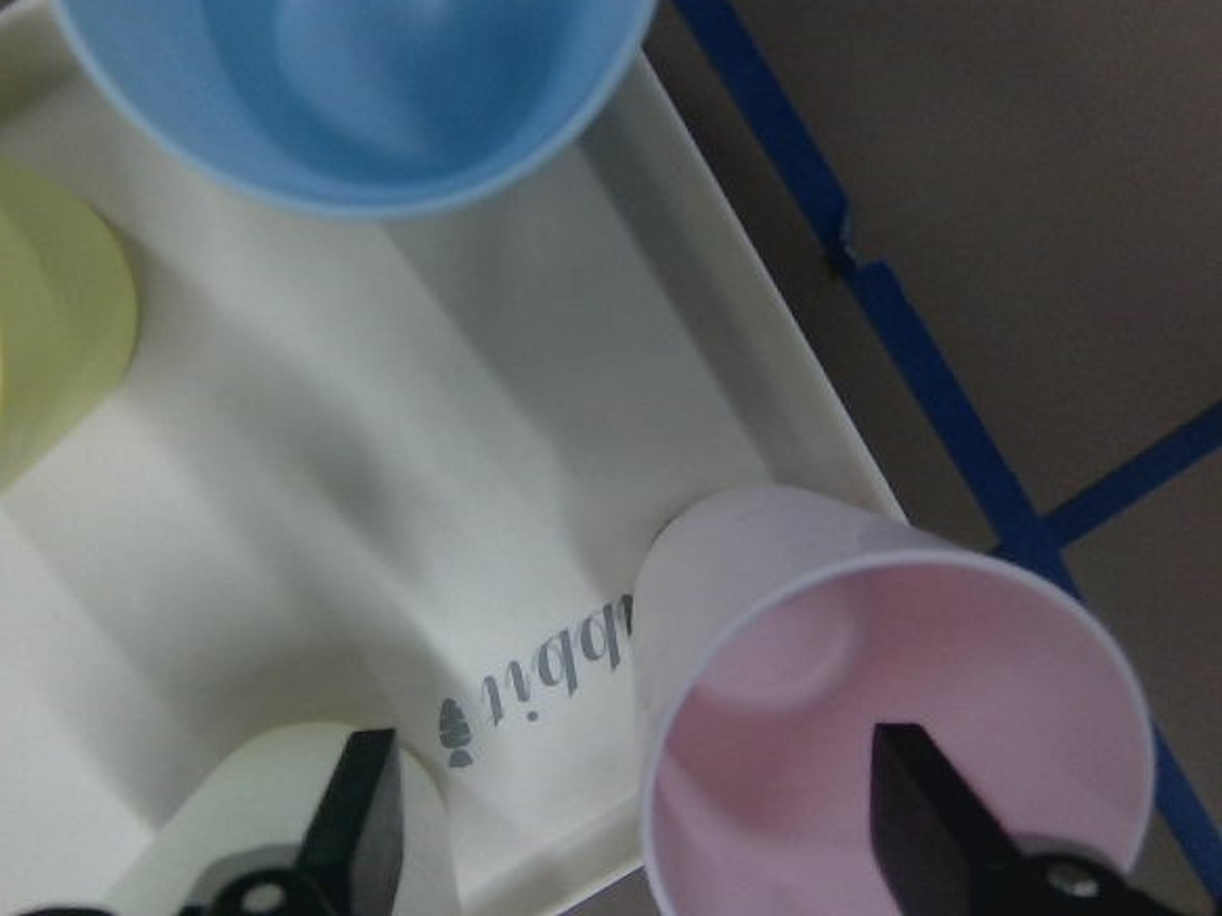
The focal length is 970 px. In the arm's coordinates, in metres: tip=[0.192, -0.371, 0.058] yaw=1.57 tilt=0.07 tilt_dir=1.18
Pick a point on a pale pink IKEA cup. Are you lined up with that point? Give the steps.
Pale pink IKEA cup: pixel (799, 621)
Spot straight below the gripper: (632, 765)
Offset right in the picture ≈ 0.047 m
Offset up in the picture ≈ 0.000 m
Picture right, in the arm's axes = (cos(yaw), sin(yaw)) = (cos(1.57), sin(1.57)) = (0.001, 1.000)
Picture up, in the arm's axes = (-sin(yaw), cos(yaw)) = (-1.000, 0.001)
Move = offset right × picture right + offset up × picture up = 0.047 × (0.001, 1.000) + 0.000 × (-1.000, 0.001) = (0.000, 0.047) m
Target = tip + move = (0.192, -0.371) + (0.000, 0.047) = (0.192, -0.324) m
Length of the move = √(0.000² + 0.047²) = 0.047 m
Lined up (within 0.02 m)? 0.047 ≥ 0.02, so no
